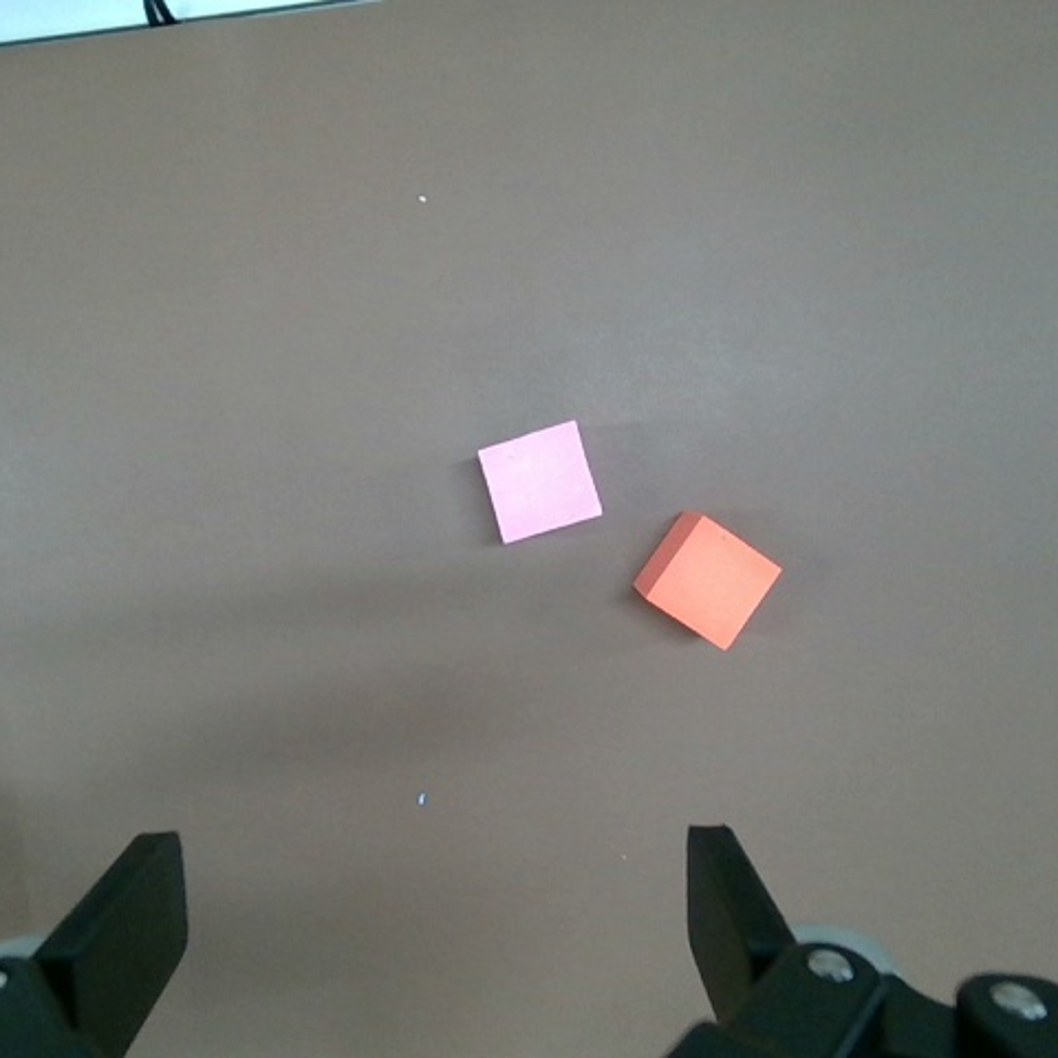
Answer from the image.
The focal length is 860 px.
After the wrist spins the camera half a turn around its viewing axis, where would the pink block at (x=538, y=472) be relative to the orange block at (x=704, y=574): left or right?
Right
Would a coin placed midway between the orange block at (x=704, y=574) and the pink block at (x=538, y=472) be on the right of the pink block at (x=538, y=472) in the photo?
Yes
